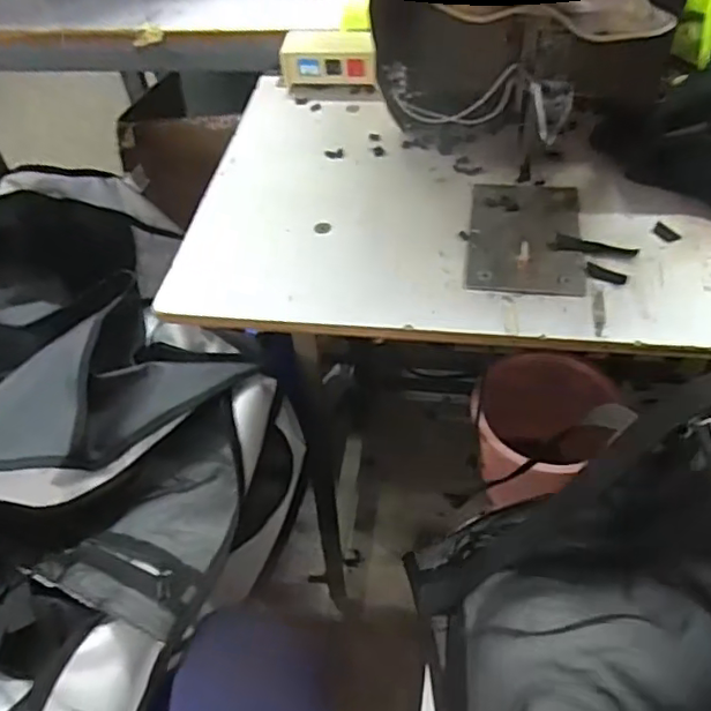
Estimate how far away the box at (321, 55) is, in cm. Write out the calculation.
Opposite edges: (279, 59), (374, 57)
True size ≈ 10.7 cm
Apparent size = √((374 - 279)² + (59 - 57)²) = 95 px
Focal length ≈ 650 px
Depth = focal length · true size / apparent size = 650 · 10.7 / 95 = 73.2 cm
